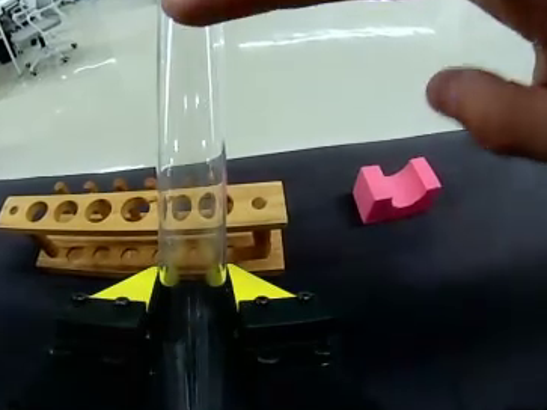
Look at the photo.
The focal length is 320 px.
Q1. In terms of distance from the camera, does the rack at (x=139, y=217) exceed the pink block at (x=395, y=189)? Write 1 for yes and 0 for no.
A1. 0

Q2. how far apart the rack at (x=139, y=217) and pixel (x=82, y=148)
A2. approximately 1.6m

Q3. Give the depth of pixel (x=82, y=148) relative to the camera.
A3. approximately 1.5m

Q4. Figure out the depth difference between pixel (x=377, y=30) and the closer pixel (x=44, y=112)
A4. approximately 0.7m

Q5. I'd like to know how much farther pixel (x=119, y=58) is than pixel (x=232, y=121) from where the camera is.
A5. approximately 0.5m

